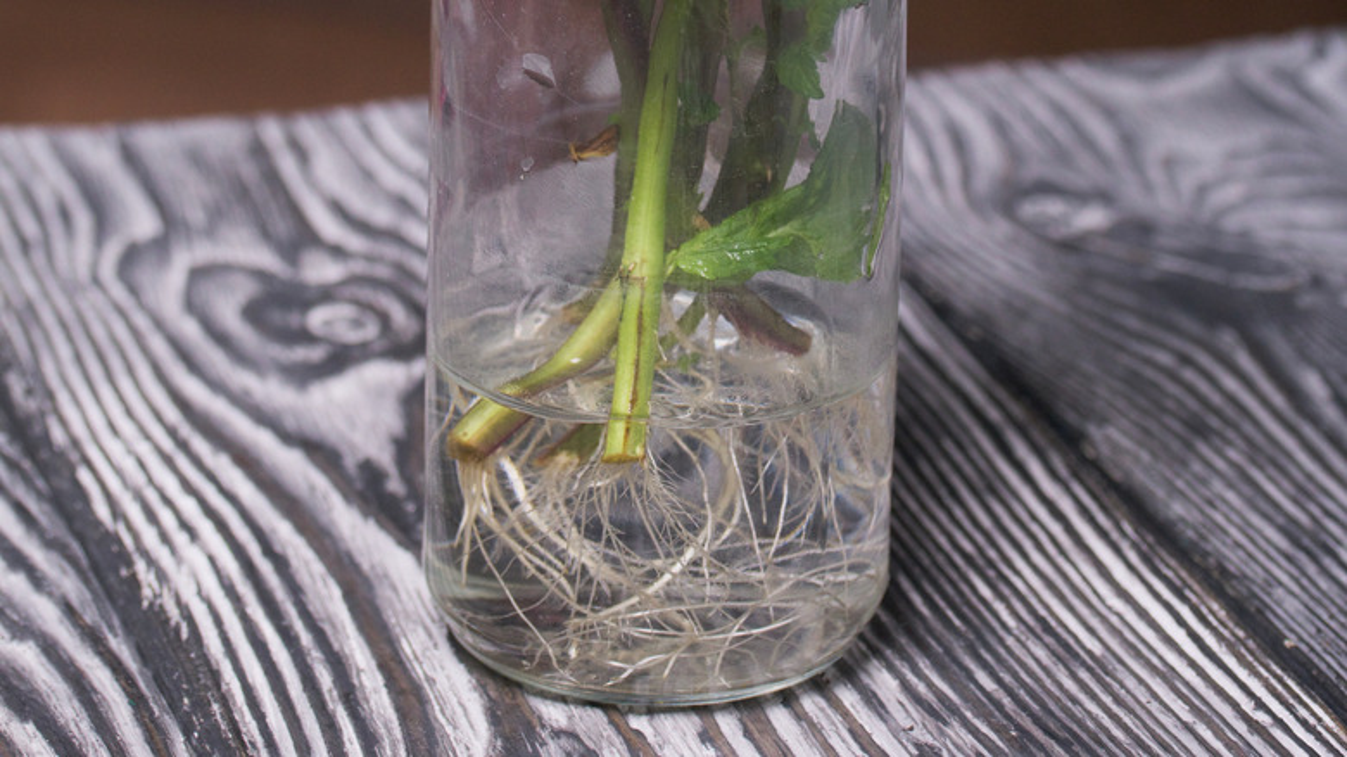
(1) camera to the green leaf seen at (802, 218) distance pls
(Unit: mm) Reply in plain English.
Solution: From the viewpoint of this photo, the green leaf seen at (802, 218) is 341mm away.
(2) How much more distant from the viewpoint is the spot at pixel (332, 415) than the spot at pixel (622, 118) (mm)? Reply in plain English.
Solution: The depth of the spot at pixel (332, 415) exceeds that of the spot at pixel (622, 118) by 107mm.
(3) From where this photo was taken, how far away is the green stem seen at (536, 381) (mm)? Reply in plain English.
Solution: The distance from the camera to the green stem seen at (536, 381) is 349mm.
(4) Depth reading at the spot at pixel (857, 313) (mm)? Reply in plain English.
Solution: Looking through the camera, the spot at pixel (857, 313) is about 360mm away.
(5) how far between the green leaf seen at (802, 218) and the green stem seen at (536, 381)
(Unit: mm) Reply in plain English.
Solution: A straight line from the green leaf seen at (802, 218) to the green stem seen at (536, 381) would be 44mm long.
(6) What's the z-distance of the spot at pixel (603, 152) from the camera (mm)? Reply in plain English.
Solution: Judging by eye, the spot at pixel (603, 152) is 340mm from the camera.
